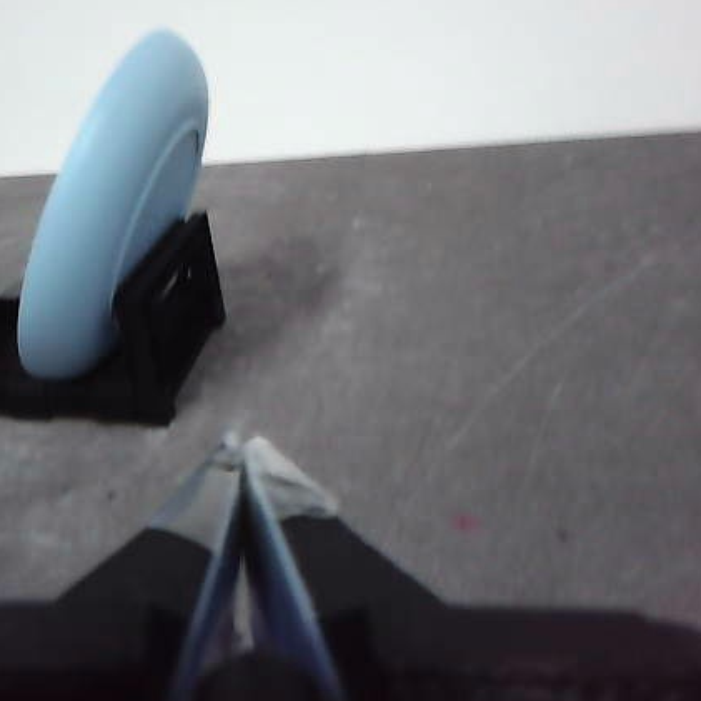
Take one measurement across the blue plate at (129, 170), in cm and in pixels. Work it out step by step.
True span ≈ 17.6 cm
Opposite edges: (31, 374), (192, 52)
Span in the image = √((192 − 31)² + (374 − 52)²) = 360 px
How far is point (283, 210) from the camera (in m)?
0.649
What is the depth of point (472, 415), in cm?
37.1
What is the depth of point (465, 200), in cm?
61.1
